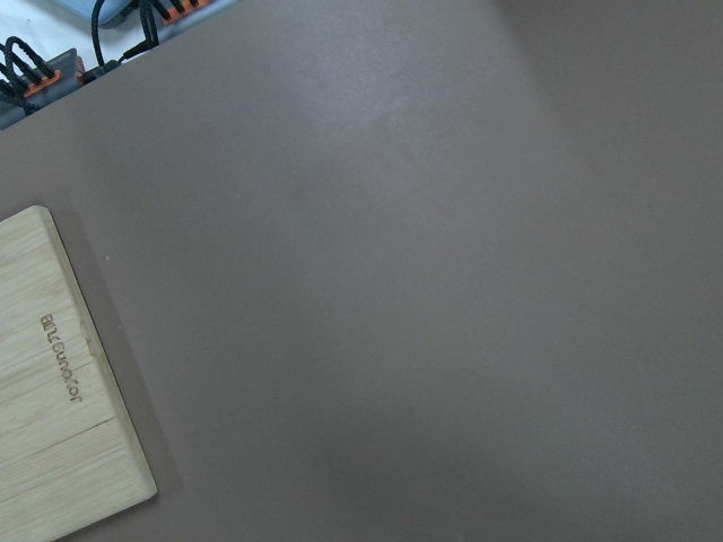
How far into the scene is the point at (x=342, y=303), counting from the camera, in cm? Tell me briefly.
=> The z-distance from the camera to the point at (x=342, y=303) is 39 centimetres.
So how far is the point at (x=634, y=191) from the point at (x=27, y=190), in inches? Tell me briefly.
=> From the point at (x=634, y=191) to the point at (x=27, y=190) it is 18 inches.
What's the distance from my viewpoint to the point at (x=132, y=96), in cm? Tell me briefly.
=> The point at (x=132, y=96) is at a depth of 42 centimetres.
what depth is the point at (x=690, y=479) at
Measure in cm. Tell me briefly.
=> The point at (x=690, y=479) has a depth from the camera of 35 centimetres.
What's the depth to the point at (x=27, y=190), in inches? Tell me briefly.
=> The distance between the lens and the point at (x=27, y=190) is 17 inches.
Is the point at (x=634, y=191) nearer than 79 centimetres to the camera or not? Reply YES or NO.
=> YES
